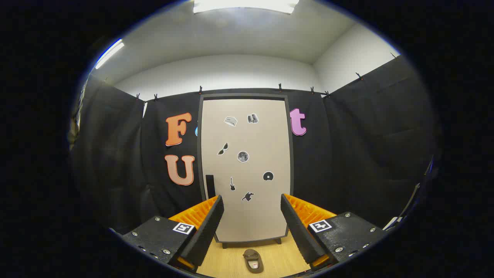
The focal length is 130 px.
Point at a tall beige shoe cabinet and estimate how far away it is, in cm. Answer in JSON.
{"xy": [247, 166], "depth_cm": 44.5}
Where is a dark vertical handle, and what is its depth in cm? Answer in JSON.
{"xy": [210, 186], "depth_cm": 40.7}
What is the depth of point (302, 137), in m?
1.064
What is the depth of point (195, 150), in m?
0.907
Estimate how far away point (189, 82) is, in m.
1.239
